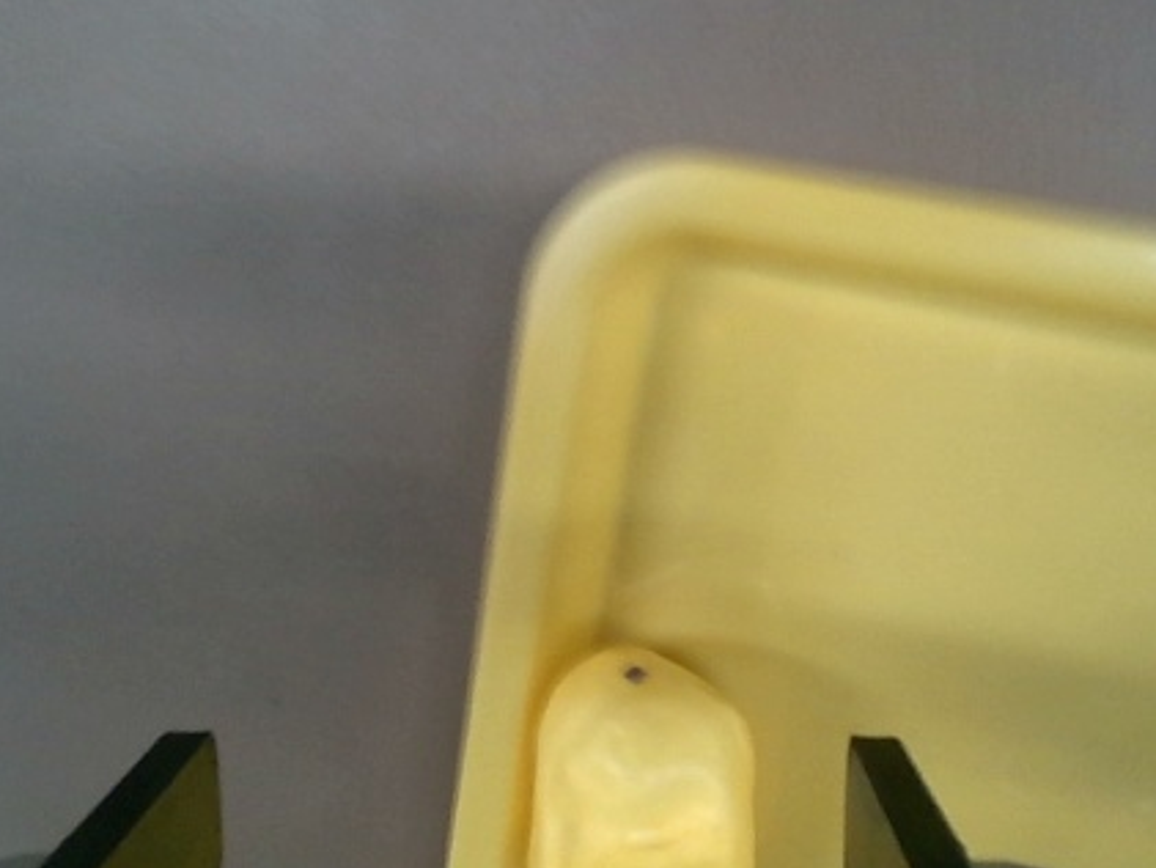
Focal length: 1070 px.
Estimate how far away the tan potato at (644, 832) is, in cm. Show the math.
Real span ≈ 5.6 cm
Opposite edges: (528, 832), (753, 832)
Span in pixels = 753 - 528 = 225 px
Depth = focal length × real span / span in pixels = 1070 × 5.6 / 225 = 26.6 cm
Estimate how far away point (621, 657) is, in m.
0.27
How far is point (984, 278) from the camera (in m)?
0.24
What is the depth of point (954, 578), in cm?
26.8
